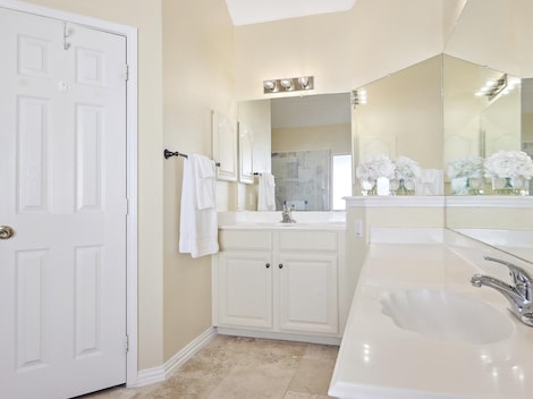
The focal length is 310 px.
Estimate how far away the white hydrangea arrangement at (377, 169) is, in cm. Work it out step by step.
Edges: (356, 171), (394, 165)
Real size ≈ 28.3 cm
Size in the image = √((394 − 356)² + (171 − 165)²) = 38 px
Distance from the camera = focal length × real size ÷ size in the image = 310 × 28.3 ÷ 38 = 230.9 cm
